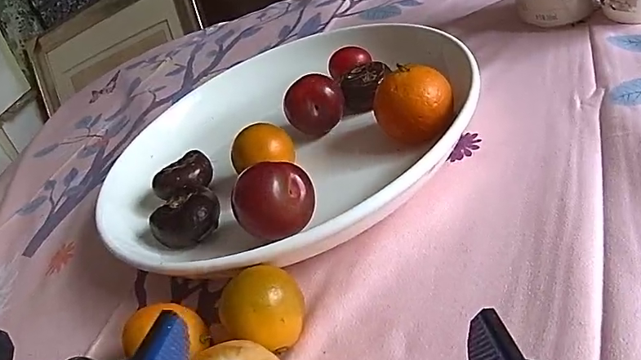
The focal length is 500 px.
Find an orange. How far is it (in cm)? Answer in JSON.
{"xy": [416, 99], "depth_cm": 26.2}
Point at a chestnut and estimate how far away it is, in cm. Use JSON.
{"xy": [184, 220], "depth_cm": 26.9}
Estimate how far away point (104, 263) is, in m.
0.317
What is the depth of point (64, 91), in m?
1.409
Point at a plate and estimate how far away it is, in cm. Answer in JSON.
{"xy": [361, 175], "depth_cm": 28.1}
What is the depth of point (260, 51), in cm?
53.5
